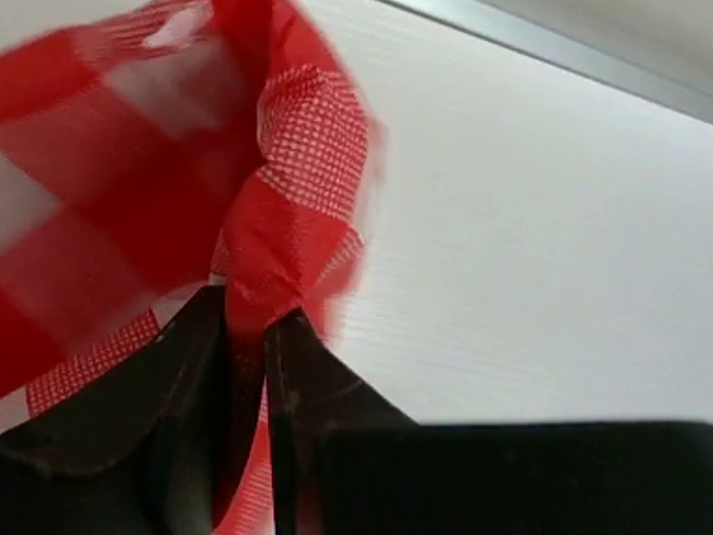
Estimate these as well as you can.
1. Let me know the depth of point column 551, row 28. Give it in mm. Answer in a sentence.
The estimated depth of point column 551, row 28 from the camera is 441 millimeters.
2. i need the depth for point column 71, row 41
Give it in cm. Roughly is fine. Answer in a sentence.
The camera sees point column 71, row 41 at a depth of 28 centimeters.
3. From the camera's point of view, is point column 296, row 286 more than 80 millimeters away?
yes
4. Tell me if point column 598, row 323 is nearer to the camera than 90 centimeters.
yes
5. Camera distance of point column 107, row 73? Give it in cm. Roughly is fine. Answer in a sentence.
The camera is separated from point column 107, row 73 by 28 centimeters.
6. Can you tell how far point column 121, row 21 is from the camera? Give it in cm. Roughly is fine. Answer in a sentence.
Point column 121, row 21 has a depth from the camera of 28 centimeters.
